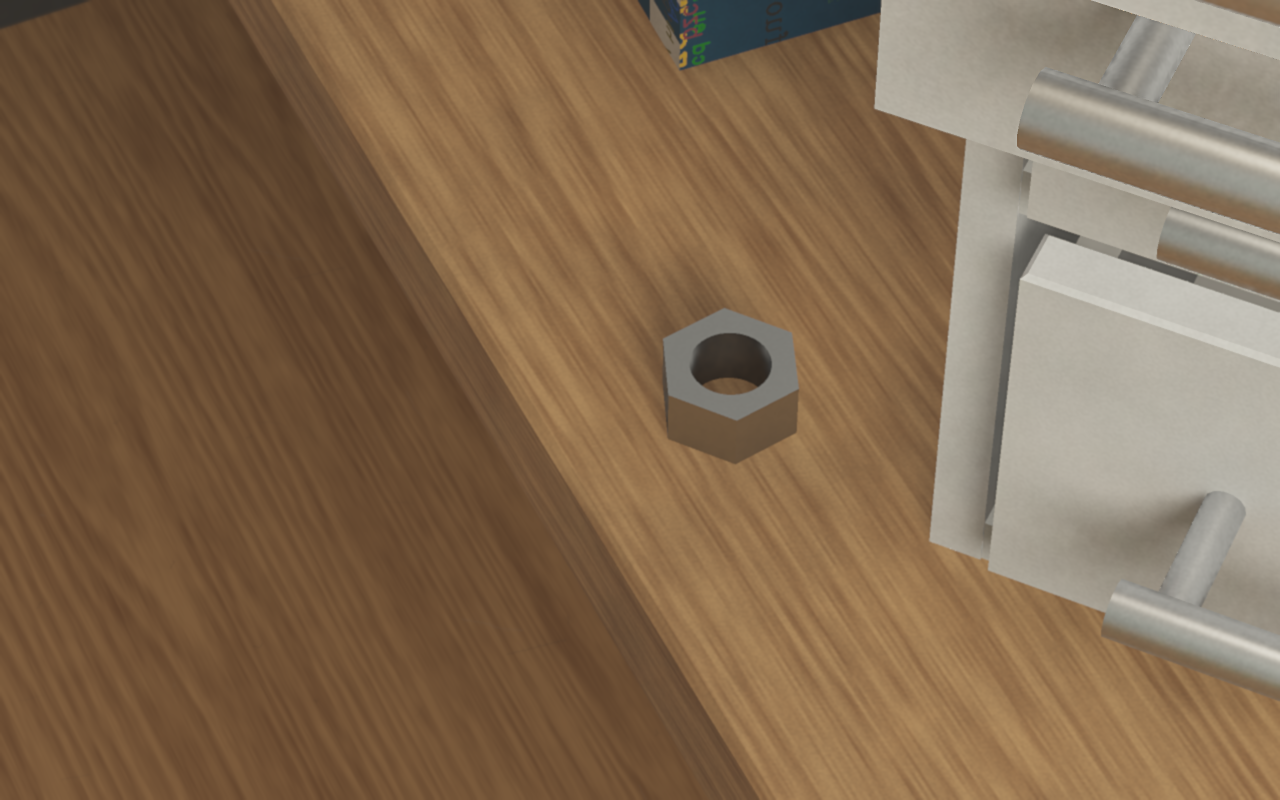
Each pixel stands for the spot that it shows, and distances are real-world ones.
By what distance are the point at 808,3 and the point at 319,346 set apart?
0.800m

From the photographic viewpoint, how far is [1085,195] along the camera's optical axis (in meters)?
0.681

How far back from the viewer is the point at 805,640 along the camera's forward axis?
76.9cm

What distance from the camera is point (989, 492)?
2.521 ft

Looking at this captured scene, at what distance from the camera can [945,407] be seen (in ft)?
2.474

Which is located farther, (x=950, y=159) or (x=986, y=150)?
(x=950, y=159)

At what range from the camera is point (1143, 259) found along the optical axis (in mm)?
750

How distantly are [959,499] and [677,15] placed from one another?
0.143m

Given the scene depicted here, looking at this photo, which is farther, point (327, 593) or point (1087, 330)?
point (327, 593)

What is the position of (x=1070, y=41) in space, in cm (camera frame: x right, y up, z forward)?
(5.8, 4.8, 54.5)

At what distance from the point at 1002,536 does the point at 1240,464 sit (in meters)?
0.059

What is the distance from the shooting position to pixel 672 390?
792mm

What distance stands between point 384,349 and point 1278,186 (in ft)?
3.818

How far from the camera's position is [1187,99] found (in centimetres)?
54.3

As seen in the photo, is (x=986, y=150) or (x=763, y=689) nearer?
(x=986, y=150)

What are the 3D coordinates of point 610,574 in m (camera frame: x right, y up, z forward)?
(-0.006, -0.034, 0.789)

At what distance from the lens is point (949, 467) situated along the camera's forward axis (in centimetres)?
76.6

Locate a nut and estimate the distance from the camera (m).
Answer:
(730, 357), 0.807 m
